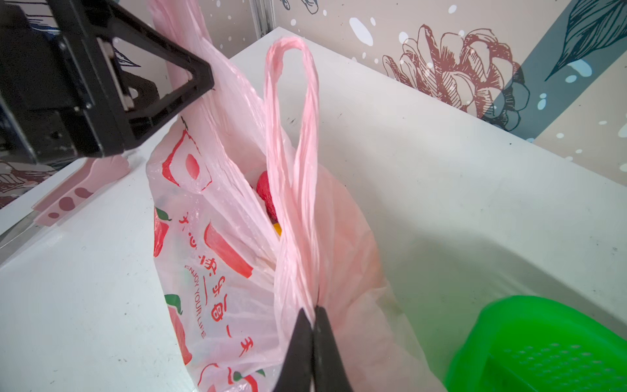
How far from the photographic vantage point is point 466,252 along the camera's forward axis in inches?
11.41

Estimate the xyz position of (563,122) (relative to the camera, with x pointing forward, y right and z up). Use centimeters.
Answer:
(34.5, 39.5, 10.3)

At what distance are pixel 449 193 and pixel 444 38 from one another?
25.4cm

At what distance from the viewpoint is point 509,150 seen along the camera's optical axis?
1.202 ft

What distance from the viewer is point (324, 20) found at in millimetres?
490

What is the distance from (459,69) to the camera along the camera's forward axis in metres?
0.39

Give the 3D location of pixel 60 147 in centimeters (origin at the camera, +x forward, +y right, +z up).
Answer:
(9.5, -11.0, 1.9)

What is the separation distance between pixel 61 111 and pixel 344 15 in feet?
1.67

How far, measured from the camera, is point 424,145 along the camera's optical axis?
37.4 cm

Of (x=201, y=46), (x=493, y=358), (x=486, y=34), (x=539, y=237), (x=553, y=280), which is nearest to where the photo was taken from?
(x=201, y=46)

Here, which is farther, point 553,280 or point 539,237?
point 539,237

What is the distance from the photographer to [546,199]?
1.060ft

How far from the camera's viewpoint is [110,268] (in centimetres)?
28.7

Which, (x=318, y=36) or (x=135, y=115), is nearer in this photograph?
(x=135, y=115)

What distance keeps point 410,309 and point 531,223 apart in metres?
0.22

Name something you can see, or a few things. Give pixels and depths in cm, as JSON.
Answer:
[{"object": "green perforated basket", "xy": [543, 353], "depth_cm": 19.5}]

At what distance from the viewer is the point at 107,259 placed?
0.959 feet

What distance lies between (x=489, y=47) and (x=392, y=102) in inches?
6.13
